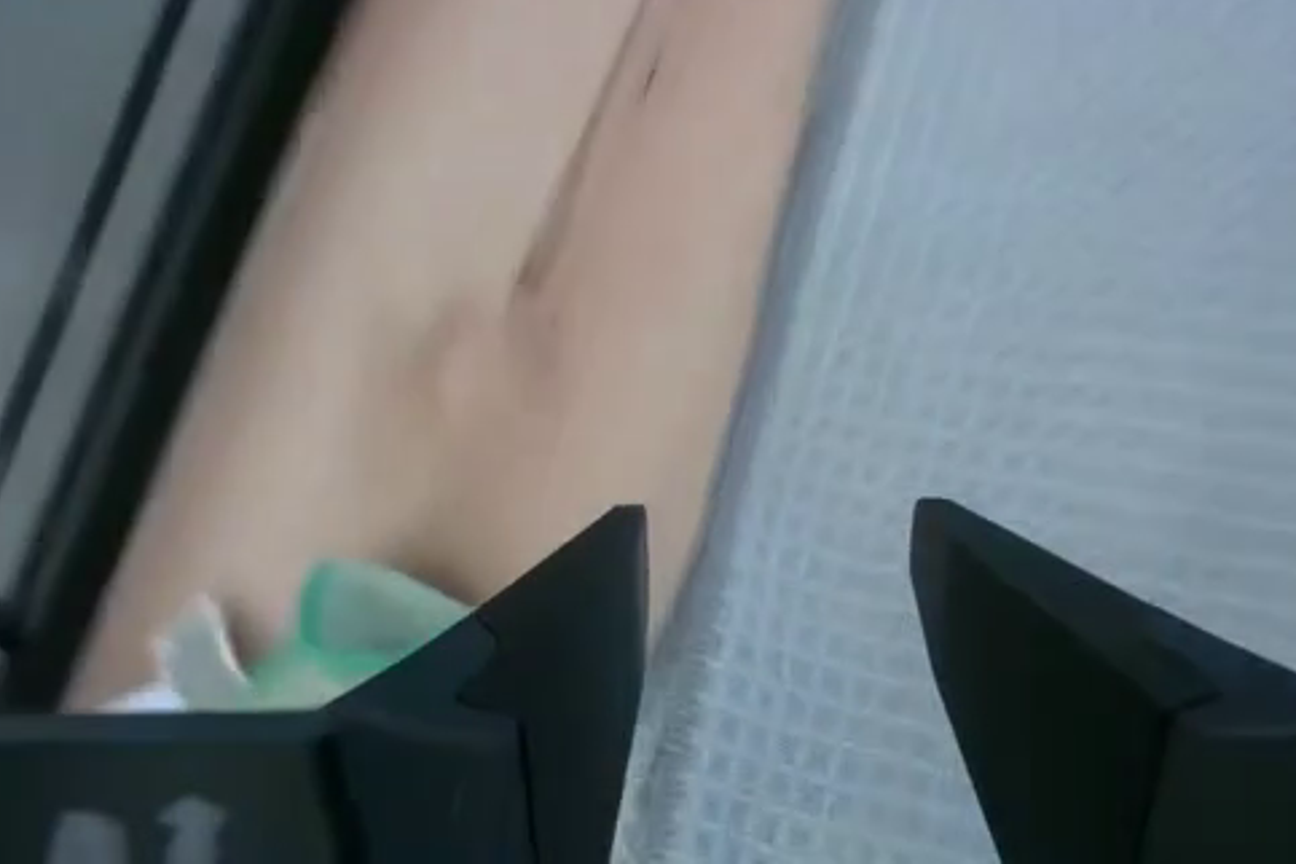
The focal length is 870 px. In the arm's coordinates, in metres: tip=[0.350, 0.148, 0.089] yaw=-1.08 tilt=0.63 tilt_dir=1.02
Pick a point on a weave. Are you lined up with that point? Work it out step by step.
Weave: pixel (1144, 221)
Where the gripper would land, going straight down: (885, 545)
Offset right in the picture ≈ 0.057 m
Offset up in the picture ≈ 0.066 m
Picture right, in the arm's axes = (cos(yaw), sin(yaw)) = (cos(-1.08), sin(-1.08)) = (0.471, -0.882)
Picture up, in the arm's axes = (-sin(yaw), cos(yaw)) = (0.882, 0.471)
Move = offset right · picture right + offset up · picture up = 0.057 · (0.471, -0.882) + 0.066 · (0.882, 0.471) = (0.085, -0.019) m
New position = tip + move = (0.350, 0.148) + (0.085, -0.019) = (0.435, 0.129) m
Distance to move = √(0.085² + (-0.019)²) = 0.087 m
Lined up (within 0.02 m)? 0.087 ≥ 0.02, so no
